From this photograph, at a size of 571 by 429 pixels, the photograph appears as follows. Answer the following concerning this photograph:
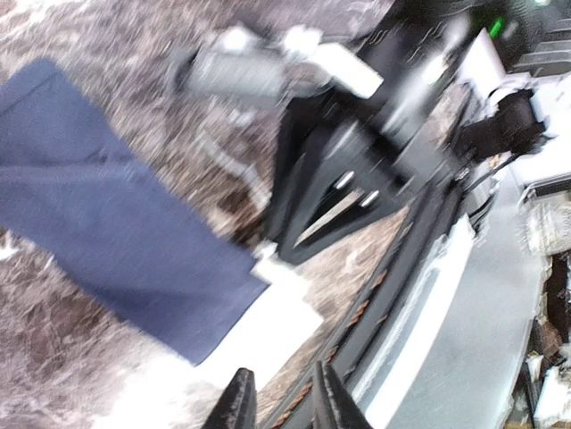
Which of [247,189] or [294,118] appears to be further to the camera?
[247,189]

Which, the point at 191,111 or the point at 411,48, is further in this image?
the point at 191,111

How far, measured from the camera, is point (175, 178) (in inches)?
7.44

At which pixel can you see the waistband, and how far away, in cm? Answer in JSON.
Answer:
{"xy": [259, 331], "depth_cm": 19.4}

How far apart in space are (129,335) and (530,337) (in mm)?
789

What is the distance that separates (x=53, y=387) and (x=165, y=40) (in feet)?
0.82

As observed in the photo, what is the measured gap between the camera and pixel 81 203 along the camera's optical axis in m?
0.15

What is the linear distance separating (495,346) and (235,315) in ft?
1.51

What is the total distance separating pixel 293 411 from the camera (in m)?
0.20

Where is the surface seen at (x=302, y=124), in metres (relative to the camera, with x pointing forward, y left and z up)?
(0.168, -0.014, 0.052)

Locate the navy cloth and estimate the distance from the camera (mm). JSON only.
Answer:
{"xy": [116, 231], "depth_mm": 162}

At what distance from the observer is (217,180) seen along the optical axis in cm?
20.4

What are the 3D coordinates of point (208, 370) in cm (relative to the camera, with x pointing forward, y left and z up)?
(17.4, 4.4, -9.8)

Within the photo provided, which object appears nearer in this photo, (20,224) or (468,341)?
(20,224)

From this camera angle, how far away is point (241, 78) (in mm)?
118

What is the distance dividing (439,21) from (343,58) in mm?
62

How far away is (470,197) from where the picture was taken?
14.92 inches

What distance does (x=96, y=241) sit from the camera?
0.15 meters

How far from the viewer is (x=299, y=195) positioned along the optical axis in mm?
152
